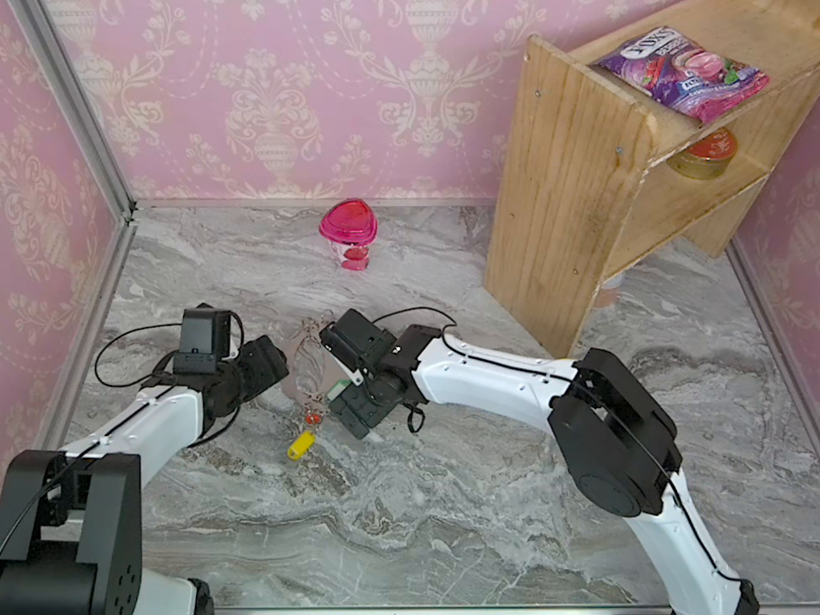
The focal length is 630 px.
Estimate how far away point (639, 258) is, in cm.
88.0
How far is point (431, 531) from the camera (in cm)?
83.9
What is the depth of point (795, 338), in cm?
106.4
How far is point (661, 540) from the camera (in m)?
0.591
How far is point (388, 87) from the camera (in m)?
1.078
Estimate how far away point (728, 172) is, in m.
0.980
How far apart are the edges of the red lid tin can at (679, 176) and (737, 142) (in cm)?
10.1
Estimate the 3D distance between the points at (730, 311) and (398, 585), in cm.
71.6
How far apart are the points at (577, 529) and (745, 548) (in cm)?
21.6
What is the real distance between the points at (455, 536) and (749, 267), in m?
0.781
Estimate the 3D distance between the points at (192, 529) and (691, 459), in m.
0.706
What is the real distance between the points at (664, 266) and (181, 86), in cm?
91.2
